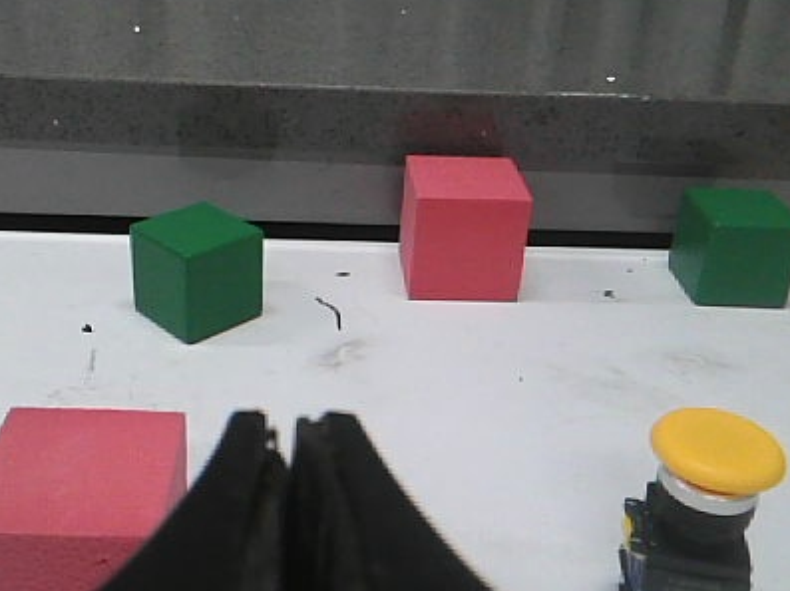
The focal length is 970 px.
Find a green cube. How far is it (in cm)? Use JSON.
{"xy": [194, 255], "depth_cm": 45.8}
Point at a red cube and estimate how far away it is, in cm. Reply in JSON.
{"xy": [468, 205], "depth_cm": 49.7}
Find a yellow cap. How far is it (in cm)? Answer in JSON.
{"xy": [721, 452], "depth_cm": 29.3}
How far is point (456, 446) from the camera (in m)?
0.412
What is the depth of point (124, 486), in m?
0.292
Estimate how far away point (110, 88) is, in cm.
54.9
